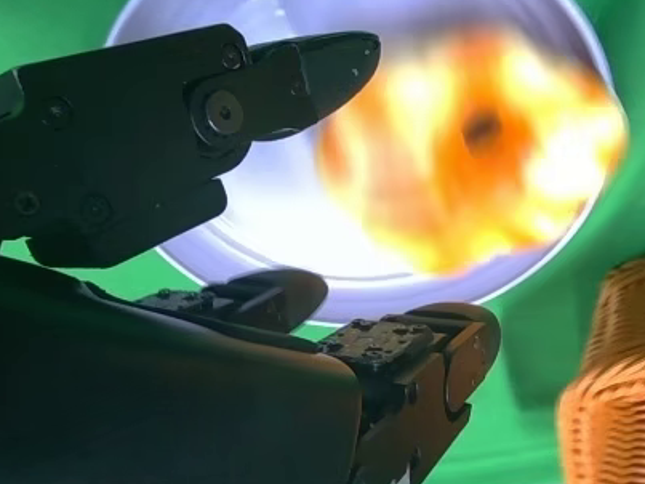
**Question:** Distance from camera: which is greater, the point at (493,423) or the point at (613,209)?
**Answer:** Looks like the point at (493,423).

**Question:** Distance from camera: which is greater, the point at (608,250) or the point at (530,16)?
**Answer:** Looks like the point at (608,250).

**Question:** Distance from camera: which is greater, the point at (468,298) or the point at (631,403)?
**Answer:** Looks like the point at (631,403).

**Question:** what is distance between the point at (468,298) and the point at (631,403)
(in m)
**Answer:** approx 0.152 meters

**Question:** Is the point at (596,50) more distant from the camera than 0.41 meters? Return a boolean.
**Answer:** false

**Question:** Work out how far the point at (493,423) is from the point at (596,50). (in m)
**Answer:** About 0.270 meters.

